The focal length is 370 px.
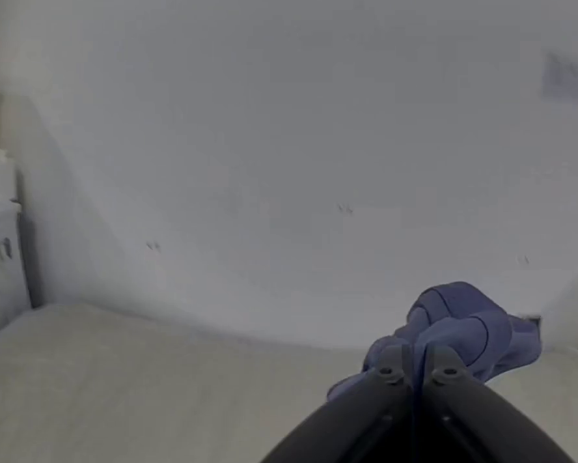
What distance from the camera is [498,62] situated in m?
0.89

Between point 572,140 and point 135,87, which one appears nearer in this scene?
point 572,140

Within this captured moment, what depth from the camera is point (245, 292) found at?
48.60 inches

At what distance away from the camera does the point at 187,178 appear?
1171 mm

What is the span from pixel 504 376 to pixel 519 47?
1.04 metres

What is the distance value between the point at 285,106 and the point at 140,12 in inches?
24.40

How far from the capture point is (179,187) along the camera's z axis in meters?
1.19

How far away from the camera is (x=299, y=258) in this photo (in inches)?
46.05

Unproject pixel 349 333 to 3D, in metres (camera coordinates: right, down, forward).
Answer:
(0.189, 0.342, 1.208)

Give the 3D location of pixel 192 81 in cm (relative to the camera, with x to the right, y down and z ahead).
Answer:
(-32.2, -44.3, 108.7)

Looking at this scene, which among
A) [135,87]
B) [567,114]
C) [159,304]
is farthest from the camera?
[159,304]

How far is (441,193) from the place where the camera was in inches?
40.78

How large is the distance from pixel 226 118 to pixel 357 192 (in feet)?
1.50

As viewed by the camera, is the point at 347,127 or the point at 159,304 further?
the point at 159,304

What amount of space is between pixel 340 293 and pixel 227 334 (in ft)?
1.38

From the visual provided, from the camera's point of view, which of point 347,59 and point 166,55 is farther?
point 166,55

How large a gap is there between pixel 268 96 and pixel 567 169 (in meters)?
0.99

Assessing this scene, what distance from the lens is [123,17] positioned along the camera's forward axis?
1076 mm

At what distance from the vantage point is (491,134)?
0.96m

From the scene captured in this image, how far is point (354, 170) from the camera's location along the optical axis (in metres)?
1.07

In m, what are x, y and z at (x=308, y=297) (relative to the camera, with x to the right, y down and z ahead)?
(0.058, 0.212, 1.199)

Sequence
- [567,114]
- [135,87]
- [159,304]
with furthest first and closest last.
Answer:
[159,304] > [135,87] > [567,114]

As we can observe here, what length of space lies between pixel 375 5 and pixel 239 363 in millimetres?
1129
